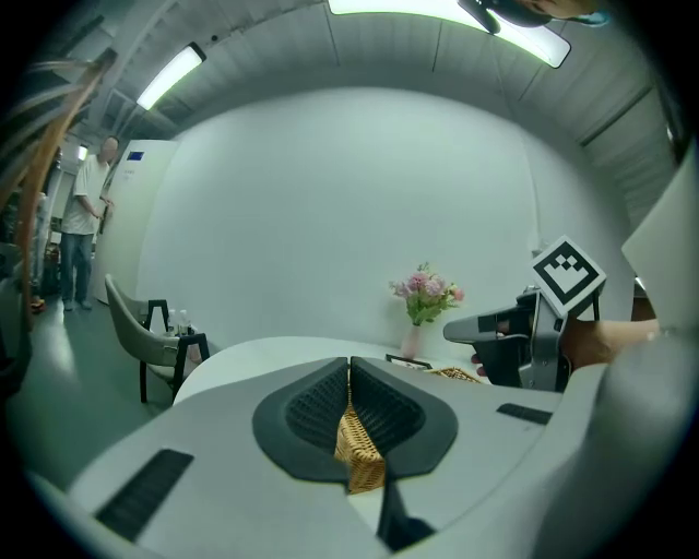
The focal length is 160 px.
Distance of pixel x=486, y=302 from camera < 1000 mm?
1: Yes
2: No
1
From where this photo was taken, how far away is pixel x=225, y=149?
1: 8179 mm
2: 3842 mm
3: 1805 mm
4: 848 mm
4
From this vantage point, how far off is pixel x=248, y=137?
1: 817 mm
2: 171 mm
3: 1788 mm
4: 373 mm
1
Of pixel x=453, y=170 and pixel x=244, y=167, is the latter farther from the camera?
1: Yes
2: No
1
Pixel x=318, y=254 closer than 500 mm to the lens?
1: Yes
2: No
2
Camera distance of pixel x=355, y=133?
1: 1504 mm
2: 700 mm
2
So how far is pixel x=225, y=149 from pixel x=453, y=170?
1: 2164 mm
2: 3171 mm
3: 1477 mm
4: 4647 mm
3
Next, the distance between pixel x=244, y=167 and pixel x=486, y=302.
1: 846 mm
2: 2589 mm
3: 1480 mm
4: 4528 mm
3
